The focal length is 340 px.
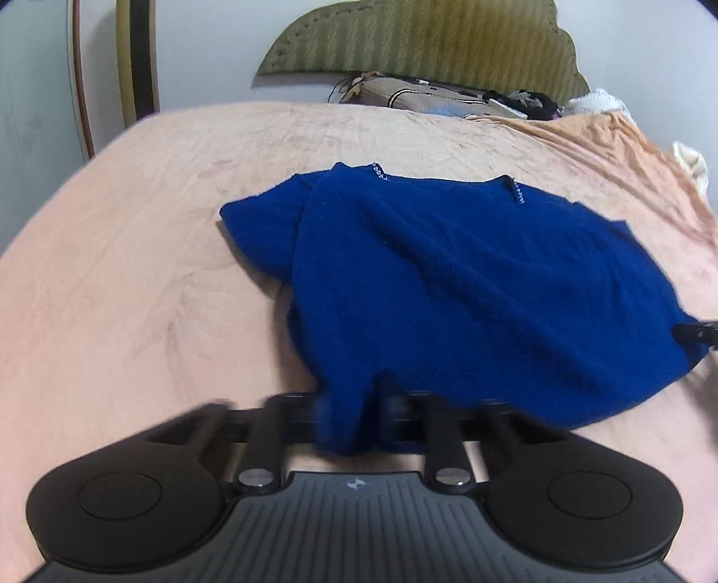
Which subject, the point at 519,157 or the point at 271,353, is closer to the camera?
the point at 271,353

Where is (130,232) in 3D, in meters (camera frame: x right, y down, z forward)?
(-0.183, -0.053, 0.226)

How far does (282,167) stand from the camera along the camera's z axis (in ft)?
1.077

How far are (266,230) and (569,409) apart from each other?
21.6 centimetres

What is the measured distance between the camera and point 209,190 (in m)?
0.282

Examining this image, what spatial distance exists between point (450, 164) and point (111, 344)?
15.89 inches

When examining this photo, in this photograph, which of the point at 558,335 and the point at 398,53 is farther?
the point at 398,53

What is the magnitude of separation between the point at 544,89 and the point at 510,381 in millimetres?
2039

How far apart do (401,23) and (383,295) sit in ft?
4.624

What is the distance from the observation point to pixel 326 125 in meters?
0.450

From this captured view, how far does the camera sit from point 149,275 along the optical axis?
195 millimetres

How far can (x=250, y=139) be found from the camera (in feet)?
1.267

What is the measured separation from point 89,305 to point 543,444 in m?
0.242

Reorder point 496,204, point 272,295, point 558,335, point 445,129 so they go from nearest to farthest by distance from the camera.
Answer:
point 558,335, point 272,295, point 496,204, point 445,129

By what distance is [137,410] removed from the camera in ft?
0.425

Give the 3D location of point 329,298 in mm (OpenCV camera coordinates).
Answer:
(-13, 1, 174)

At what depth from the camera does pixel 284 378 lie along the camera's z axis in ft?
0.515

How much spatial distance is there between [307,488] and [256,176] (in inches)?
12.18

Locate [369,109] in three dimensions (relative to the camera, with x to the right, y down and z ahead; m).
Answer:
(0.028, -0.349, 0.554)

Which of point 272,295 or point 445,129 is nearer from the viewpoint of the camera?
point 272,295

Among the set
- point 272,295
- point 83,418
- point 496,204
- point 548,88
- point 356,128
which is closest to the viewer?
point 83,418

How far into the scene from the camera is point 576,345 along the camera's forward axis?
0.590 feet

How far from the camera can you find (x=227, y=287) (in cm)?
19.8
